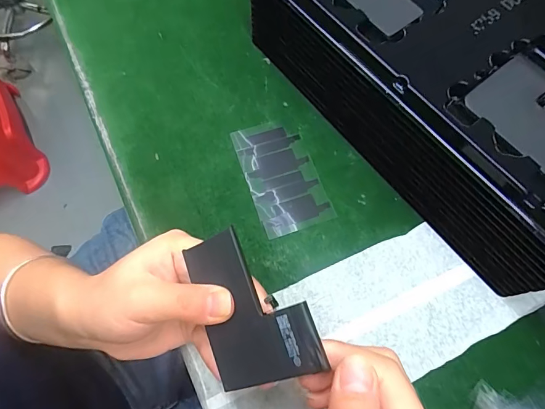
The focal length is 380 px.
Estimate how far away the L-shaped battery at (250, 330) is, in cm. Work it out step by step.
Endpoints: (229, 227), (277, 381)
Actual size ≈ 8.0 cm
Apparent size = sqrt((277 - 229)^2 + (381 - 227)^2) = 161 px
Distance from the camera = focal length * actual size / apparent size = 380 * 8.0 / 161 = 18.9 cm
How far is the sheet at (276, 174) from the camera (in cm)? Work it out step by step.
Endpoints: (262, 124), (301, 230)
Actual size ≈ 8.9 cm
Apparent size = sqrt((301 - 262)^2 + (230 - 124)^2) = 113 px
Distance from the camera = focal length * actual size / apparent size = 380 * 8.9 / 113 = 29.9 cm
